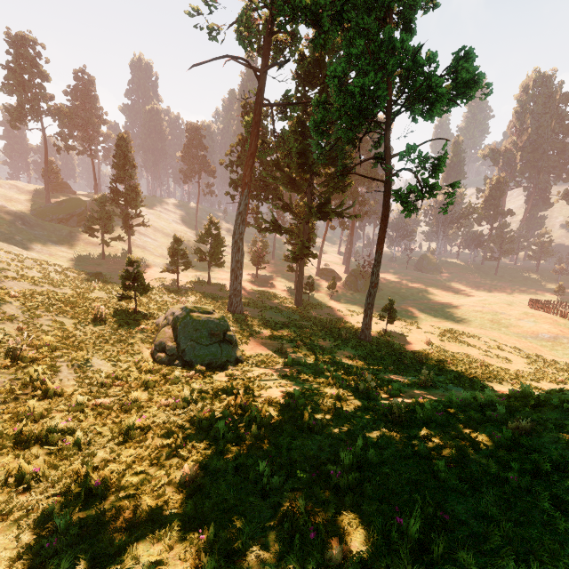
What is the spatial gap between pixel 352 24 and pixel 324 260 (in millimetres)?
61327

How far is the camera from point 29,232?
37.7 meters

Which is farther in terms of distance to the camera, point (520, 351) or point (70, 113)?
point (70, 113)

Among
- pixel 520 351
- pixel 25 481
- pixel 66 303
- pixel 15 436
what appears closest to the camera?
pixel 25 481

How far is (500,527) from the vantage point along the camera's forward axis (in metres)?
3.48

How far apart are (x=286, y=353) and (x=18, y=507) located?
12648 millimetres

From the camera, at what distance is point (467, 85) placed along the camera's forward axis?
16734mm

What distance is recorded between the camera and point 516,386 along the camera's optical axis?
15.9m

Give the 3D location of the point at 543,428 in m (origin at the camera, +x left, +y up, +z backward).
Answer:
(-4.87, -2.72, -5.35)

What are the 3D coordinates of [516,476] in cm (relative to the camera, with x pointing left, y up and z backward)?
(-337, -279, -412)

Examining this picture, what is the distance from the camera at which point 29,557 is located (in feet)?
12.3

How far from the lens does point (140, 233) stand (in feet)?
173

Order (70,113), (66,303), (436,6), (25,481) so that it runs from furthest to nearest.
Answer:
(70,113) > (436,6) > (66,303) > (25,481)

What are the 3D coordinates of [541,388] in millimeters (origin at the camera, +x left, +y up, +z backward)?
(-15055, -6110, -16641)

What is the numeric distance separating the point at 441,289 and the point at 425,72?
51.8 meters

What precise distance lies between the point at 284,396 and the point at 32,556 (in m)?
6.37

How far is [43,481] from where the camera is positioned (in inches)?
201

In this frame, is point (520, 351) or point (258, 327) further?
point (520, 351)

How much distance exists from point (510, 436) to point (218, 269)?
162 feet

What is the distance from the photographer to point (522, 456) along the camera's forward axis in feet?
15.3

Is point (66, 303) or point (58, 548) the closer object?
point (58, 548)

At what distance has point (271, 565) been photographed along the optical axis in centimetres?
345

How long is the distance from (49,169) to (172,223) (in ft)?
78.8
